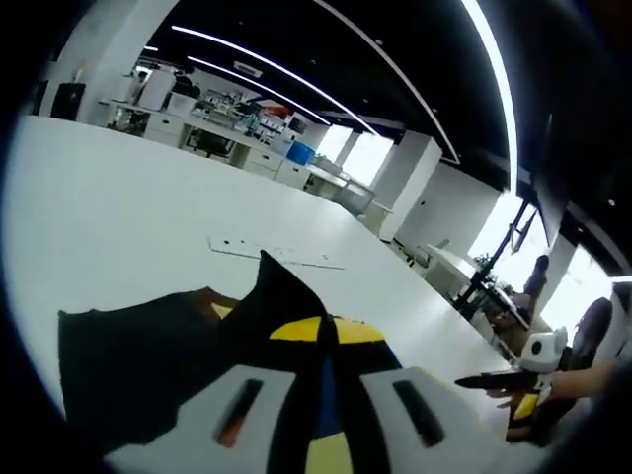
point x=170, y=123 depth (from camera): 1.35 m
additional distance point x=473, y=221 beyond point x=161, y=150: 3.37 m
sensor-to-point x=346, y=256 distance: 0.56 m
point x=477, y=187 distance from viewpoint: 3.91 m
